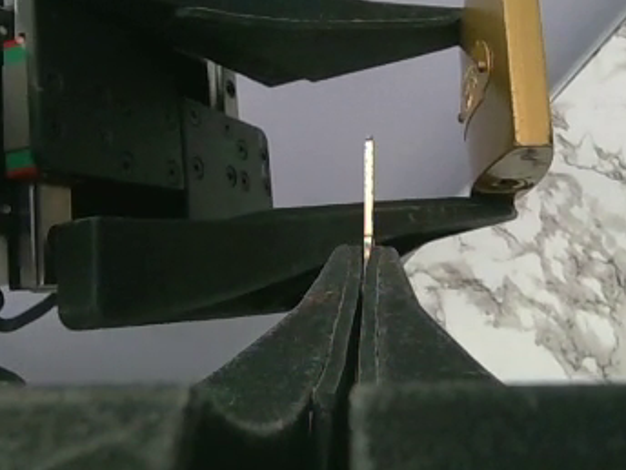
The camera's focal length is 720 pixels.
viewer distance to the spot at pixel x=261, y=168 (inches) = 9
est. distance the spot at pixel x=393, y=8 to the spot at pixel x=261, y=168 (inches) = 3
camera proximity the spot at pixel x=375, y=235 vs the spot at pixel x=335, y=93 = spot at pixel x=375, y=235
